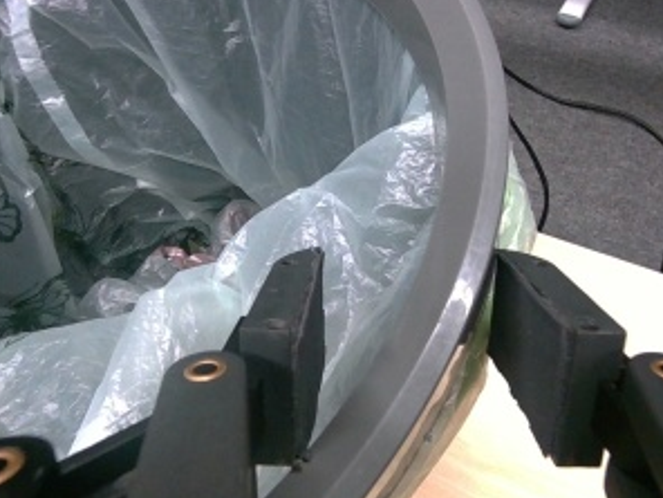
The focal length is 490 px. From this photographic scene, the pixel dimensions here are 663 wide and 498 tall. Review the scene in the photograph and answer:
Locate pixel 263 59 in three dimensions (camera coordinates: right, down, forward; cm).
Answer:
(-2.8, -8.0, 20.8)

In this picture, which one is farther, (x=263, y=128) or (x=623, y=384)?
(x=263, y=128)

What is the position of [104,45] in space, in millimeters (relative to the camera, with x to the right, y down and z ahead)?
(-95, -85, 212)

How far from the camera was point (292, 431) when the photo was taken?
69 mm

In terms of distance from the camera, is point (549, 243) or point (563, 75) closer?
point (549, 243)

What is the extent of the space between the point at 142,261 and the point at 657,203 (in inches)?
45.58

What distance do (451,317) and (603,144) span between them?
1.286 meters

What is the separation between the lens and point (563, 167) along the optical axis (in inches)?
44.96

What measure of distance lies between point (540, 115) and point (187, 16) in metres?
1.210

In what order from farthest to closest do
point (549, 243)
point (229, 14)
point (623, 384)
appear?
point (549, 243)
point (229, 14)
point (623, 384)

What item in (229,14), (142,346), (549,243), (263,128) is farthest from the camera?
(549,243)

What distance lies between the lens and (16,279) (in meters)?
0.236

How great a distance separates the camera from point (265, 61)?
20.8cm

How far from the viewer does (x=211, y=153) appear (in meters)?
0.251

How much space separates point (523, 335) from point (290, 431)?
0.040 meters

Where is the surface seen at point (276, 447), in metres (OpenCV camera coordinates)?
(-0.008, 0.029, 0.070)

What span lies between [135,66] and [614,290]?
35.0cm

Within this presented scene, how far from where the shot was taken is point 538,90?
1.261m

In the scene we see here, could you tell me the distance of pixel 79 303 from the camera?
264 mm

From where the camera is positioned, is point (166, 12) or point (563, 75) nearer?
point (166, 12)

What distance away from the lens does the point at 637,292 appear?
35.2 centimetres

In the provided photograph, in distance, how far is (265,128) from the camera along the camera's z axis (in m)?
0.235

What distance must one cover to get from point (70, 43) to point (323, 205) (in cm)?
16.3
